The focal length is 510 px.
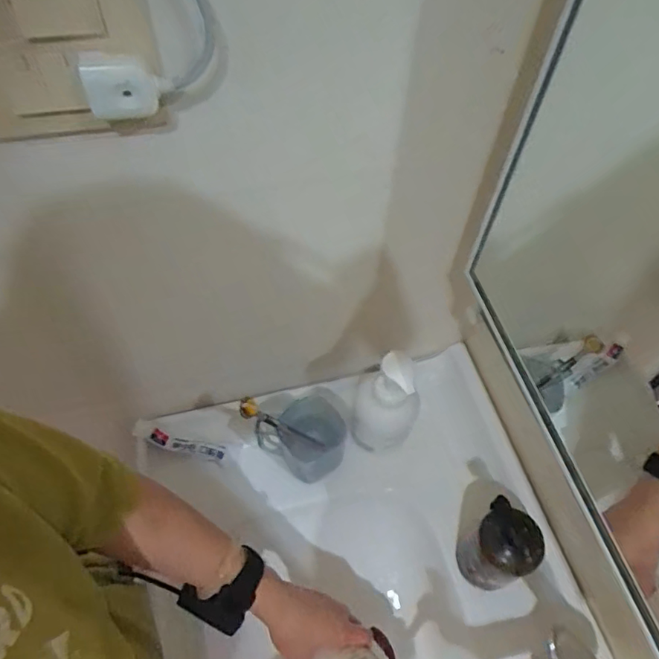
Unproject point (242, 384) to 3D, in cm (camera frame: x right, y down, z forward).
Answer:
(-11.9, 7.5, 69.5)

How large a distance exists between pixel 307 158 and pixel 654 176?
0.37 m

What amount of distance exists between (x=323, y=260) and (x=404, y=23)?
244mm

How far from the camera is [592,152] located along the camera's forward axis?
47.9cm

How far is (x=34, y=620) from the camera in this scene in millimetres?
296

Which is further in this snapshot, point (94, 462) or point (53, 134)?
point (94, 462)

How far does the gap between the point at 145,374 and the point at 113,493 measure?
24.2 cm

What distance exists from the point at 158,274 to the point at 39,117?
20.2cm

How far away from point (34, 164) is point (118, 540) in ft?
1.00

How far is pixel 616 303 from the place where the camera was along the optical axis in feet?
2.36

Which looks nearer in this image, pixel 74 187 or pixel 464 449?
pixel 74 187

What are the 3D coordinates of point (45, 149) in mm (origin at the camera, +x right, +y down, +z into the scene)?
(-205, -130, 370)

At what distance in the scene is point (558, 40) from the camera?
0.29 metres

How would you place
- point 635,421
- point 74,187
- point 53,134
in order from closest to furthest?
point 53,134, point 74,187, point 635,421

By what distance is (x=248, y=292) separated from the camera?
58.1 centimetres

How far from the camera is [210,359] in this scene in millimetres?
654

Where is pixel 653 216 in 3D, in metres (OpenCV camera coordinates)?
(0.381, -0.133, 0.601)

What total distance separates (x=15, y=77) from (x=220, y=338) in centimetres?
36.1

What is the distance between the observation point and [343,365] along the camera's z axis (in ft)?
2.30

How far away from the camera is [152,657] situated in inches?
17.89

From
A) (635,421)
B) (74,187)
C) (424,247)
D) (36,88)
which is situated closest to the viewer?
(36,88)

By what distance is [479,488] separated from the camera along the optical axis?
65.5 centimetres
